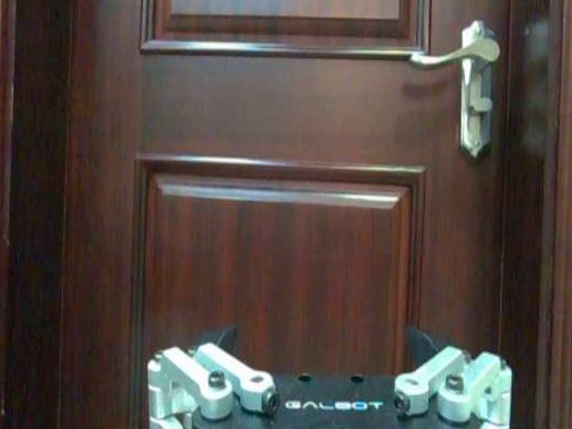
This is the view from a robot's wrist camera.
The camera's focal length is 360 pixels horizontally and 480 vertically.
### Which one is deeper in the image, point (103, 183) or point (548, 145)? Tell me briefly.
My answer is point (103, 183).

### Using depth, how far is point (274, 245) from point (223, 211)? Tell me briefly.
That's roughly 9.2 cm.

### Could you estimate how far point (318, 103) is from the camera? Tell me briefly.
It's 54.8 cm away.

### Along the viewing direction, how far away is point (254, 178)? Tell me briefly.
56.2 cm from the camera.

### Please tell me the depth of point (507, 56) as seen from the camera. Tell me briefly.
Estimated at 50.6 cm.

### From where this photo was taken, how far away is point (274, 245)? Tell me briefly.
Maybe 56.1 cm.

